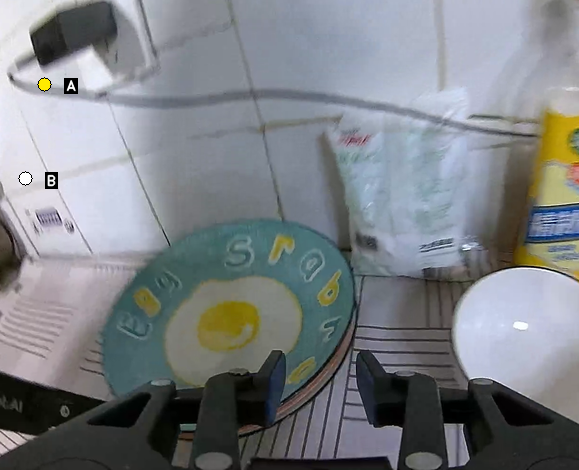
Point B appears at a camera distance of 39.9 cm.
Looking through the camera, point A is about 30.2 cm away.
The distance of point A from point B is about 16.5 cm.
